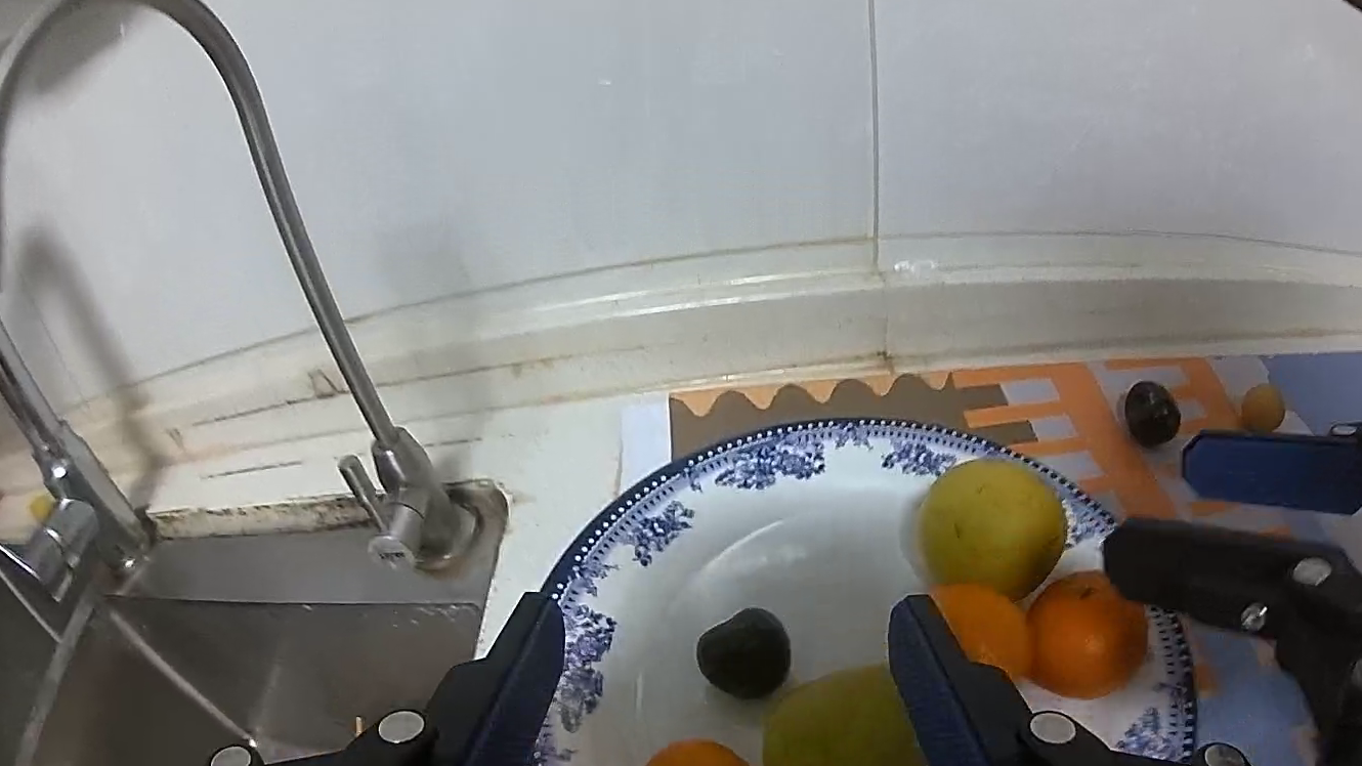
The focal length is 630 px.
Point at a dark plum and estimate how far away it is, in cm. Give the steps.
Position in the image: (742, 650)
Edges: (707, 682), (787, 634)
Apparent size = sqrt((787 - 707)^2 + (682 - 634)^2) = 93 px
Actual size ≈ 2.7 cm
Distance from the camera = focal length * actual size / apparent size = 630 * 2.7 / 93 = 18.3 cm
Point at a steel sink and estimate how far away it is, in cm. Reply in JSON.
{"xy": [221, 671], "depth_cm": 22.1}
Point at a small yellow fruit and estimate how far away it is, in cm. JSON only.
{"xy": [1265, 409], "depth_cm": 22.9}
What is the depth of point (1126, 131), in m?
0.241
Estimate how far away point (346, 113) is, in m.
0.219
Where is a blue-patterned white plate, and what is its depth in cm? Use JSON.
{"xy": [733, 536], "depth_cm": 22.7}
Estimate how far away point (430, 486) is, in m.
0.247
